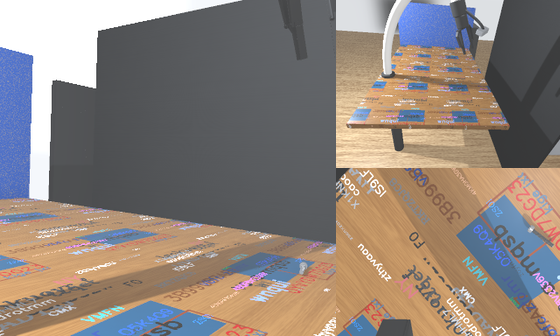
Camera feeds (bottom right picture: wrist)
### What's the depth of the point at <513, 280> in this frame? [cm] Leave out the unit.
39.0

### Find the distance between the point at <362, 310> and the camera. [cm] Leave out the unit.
46.5

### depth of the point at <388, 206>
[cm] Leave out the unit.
41.2

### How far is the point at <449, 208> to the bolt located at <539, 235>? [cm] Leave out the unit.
11.7

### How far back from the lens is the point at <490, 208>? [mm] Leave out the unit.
375

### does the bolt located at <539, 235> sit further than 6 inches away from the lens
yes

